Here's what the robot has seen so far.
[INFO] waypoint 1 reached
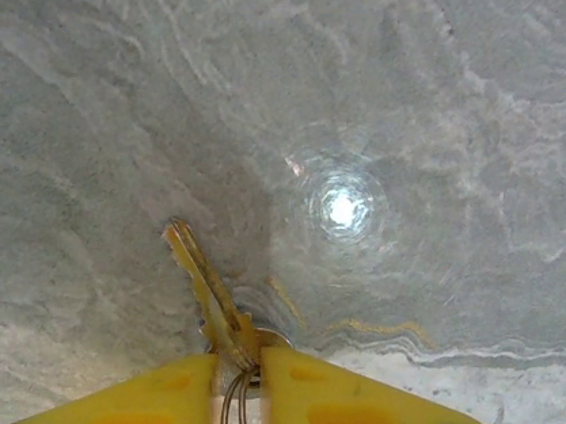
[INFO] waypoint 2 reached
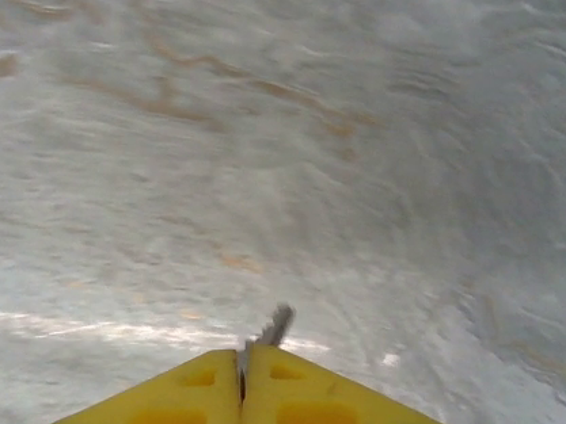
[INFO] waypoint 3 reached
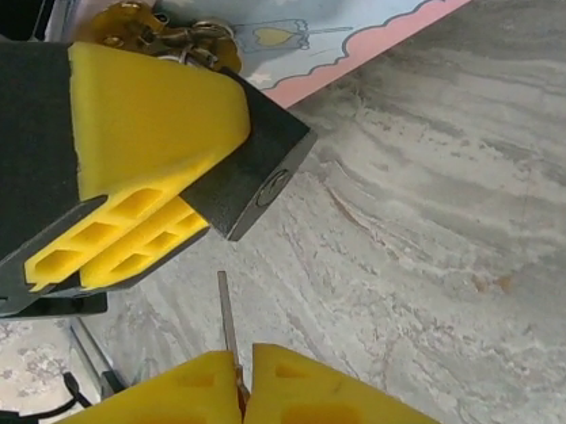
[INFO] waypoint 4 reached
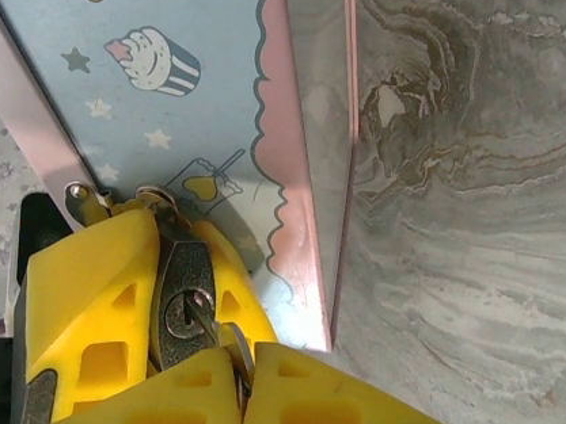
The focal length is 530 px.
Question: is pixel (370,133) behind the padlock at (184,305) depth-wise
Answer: yep

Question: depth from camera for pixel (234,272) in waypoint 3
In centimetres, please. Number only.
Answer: 26.3

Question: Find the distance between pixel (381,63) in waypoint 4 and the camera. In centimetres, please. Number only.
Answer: 23.7

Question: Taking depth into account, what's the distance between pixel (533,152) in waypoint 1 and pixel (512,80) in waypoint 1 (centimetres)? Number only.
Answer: 1.5

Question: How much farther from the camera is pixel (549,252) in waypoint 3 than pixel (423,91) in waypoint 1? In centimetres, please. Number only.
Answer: 4.1

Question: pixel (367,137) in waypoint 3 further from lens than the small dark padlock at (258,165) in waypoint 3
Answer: yep

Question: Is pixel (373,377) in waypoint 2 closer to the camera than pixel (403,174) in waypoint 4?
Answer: yep

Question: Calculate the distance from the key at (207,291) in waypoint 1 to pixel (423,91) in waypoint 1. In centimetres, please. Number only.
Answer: 4.7

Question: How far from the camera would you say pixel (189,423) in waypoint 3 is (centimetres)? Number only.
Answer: 7.2

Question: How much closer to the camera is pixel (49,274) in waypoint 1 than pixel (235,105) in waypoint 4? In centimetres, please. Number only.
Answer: 2.1

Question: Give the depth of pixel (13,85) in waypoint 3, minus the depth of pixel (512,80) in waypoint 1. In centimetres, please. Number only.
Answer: 2.0

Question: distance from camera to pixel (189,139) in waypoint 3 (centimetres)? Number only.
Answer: 11.1

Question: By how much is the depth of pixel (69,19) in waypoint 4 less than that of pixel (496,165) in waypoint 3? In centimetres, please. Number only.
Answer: 4.8

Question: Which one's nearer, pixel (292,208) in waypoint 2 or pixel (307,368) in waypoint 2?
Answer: pixel (307,368) in waypoint 2

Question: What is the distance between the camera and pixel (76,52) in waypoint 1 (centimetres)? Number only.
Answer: 6.5

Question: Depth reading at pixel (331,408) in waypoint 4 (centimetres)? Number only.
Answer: 7.4

